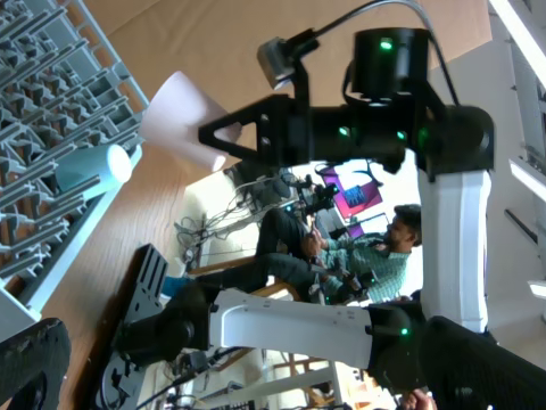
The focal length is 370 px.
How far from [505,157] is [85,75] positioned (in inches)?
160.14

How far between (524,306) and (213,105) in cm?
537.2

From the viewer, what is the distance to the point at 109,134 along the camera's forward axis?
680 millimetres

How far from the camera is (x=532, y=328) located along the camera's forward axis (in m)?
4.743

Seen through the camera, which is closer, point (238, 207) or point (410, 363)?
point (410, 363)

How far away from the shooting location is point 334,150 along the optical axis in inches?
14.70

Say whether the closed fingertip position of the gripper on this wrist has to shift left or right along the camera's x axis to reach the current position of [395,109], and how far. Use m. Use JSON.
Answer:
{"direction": "right", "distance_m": 0.128}

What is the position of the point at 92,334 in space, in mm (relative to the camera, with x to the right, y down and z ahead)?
(-246, 176, 483)

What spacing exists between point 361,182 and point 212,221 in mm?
1224

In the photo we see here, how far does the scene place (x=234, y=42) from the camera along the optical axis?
0.811 metres

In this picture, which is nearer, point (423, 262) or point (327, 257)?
point (423, 262)

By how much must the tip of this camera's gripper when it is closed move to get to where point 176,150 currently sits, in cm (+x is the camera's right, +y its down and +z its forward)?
(-8.8, -8.8, 26.7)

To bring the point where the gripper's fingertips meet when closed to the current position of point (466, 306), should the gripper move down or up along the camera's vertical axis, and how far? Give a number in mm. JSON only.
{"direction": "down", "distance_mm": 73}

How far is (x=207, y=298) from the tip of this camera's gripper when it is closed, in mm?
408

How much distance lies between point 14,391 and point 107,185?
47.9 centimetres

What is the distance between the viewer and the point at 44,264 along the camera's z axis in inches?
17.15

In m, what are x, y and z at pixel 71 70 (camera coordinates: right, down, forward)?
(-0.362, -0.242, 0.632)

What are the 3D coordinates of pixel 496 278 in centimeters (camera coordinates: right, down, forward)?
(254.9, 84.2, 440.5)

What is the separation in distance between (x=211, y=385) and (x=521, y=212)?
11.941 feet

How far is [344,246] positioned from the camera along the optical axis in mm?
2326

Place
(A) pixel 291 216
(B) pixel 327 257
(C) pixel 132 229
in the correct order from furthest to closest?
(A) pixel 291 216 > (B) pixel 327 257 > (C) pixel 132 229

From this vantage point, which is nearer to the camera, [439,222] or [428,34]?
[428,34]

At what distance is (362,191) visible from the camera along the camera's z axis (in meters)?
3.020

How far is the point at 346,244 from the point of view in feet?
7.716

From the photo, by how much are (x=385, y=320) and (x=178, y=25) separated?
711 mm

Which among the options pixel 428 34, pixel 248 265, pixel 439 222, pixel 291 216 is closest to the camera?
pixel 428 34

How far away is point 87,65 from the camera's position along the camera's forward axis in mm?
638
